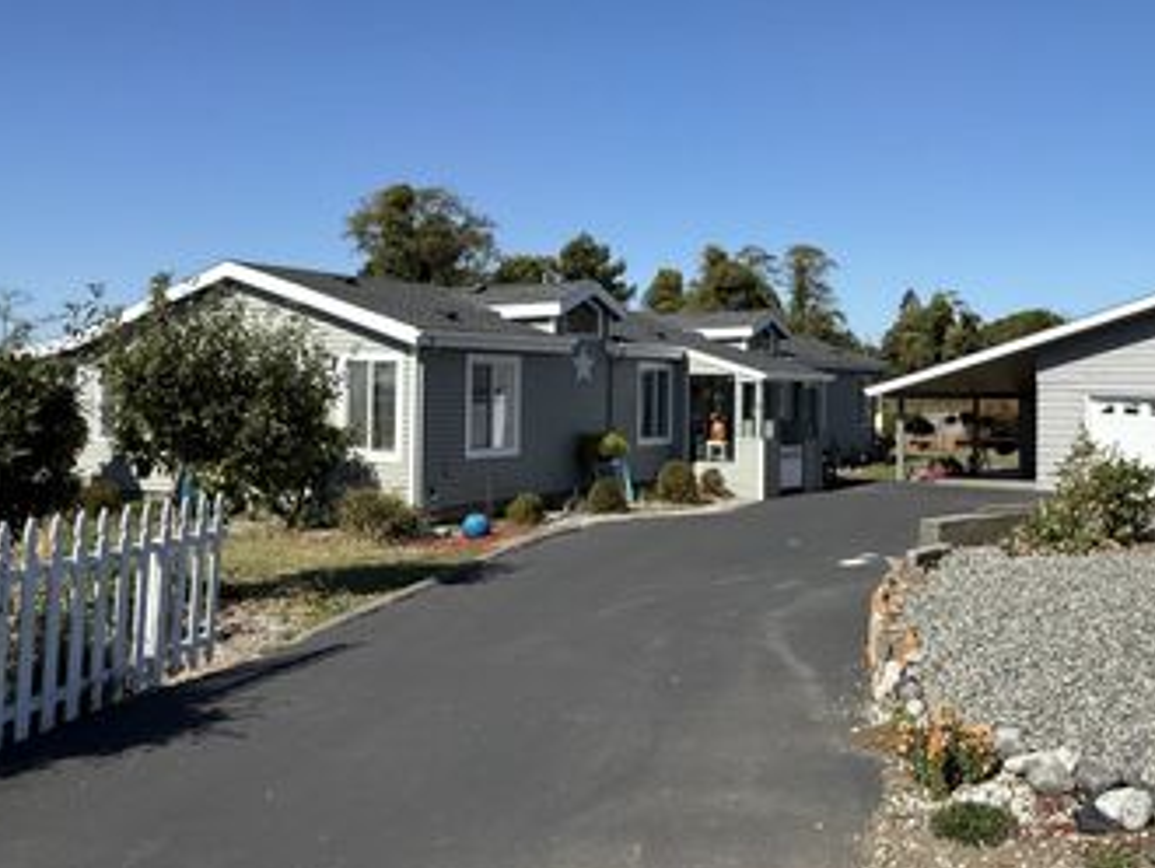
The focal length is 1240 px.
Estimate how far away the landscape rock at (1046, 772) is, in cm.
633.2
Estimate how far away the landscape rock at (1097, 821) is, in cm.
585.5
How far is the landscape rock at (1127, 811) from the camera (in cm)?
581.6
